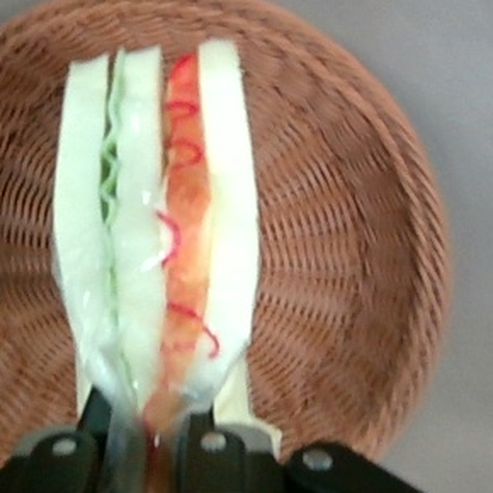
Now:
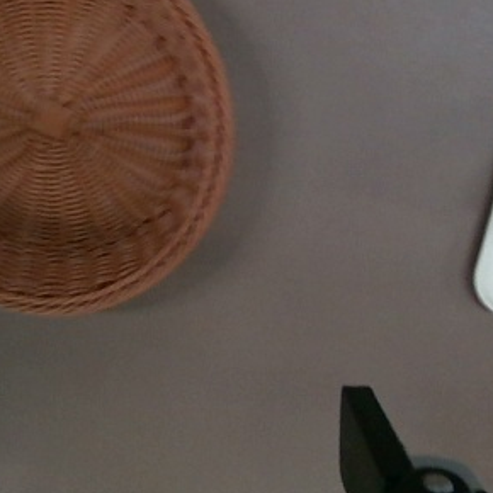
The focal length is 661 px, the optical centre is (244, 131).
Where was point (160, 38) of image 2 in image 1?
[338, 159]
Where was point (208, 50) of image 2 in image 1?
[430, 202]
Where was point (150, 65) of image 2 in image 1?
[317, 193]
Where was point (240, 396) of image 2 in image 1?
out of view
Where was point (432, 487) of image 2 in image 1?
on the gripper
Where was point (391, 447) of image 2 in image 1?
on the gripper
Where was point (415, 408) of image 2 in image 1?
out of view
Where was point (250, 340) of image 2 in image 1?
out of view
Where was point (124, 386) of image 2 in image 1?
out of view
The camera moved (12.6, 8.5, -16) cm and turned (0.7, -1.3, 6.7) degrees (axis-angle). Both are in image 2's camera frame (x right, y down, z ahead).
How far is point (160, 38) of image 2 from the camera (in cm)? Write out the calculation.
In image 1: (338, 159)
Lens distortion: small
With the camera's turn undone = (338, 159) rotated by (-0.7, 1.3, -6.7) degrees = (356, 155)
Shift in x = 356 - 160 = 196 px
Pixels from centre = 356 - 244 = 112 px
Depth = (focal length * move right - pixels from centre * move ahead) / shift = (661 * 12.6 - 112 * (-16)) / 196 = (8328.6 - (-1792)) / 196 = 10120.6 / 196 = 51.6 cm
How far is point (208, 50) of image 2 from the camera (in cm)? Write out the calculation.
In image 1: (430, 202)
Lens distortion: small
With the camera's turn undone = (430, 202) rotated by (-0.7, 1.3, -6.7) degrees = (454, 187)
Shift in x = 454 - 208 = 246 px
Pixels from centre = 454 - 244 = 210 px
Depth = (focal length * move right - pixels from centre * move ahead) / shift = (661 * 12.6 - 210 * (-16)) / 246 = (8328.6 - (-3360)) / 246 = 11688.6 / 246 = 47.5 cm
